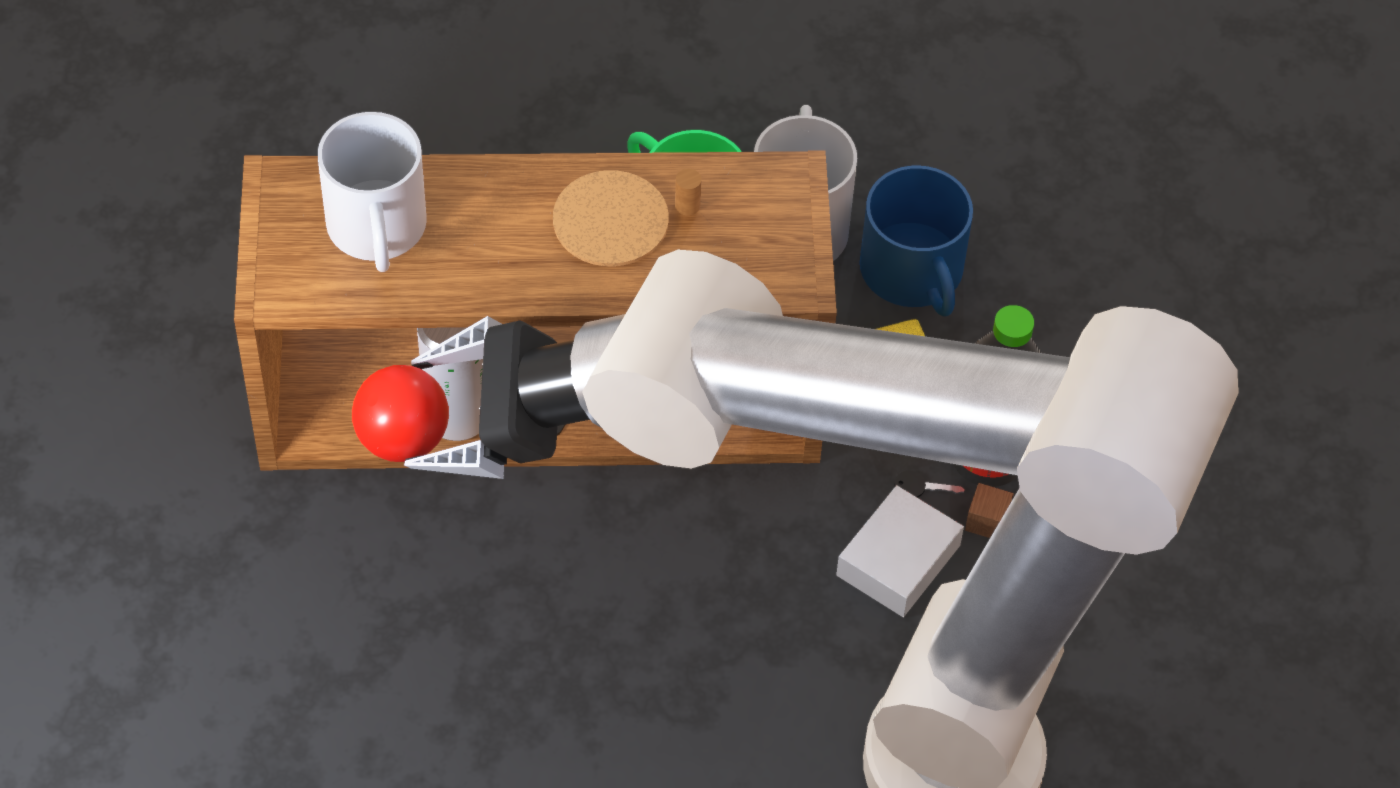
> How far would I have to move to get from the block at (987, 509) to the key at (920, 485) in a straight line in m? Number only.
0.07
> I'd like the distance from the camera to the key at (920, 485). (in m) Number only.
2.50
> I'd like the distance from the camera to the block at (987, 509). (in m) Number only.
2.46
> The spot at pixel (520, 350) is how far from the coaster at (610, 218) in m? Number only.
0.19
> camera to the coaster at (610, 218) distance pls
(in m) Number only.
2.38
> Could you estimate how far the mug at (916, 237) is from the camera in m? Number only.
2.64
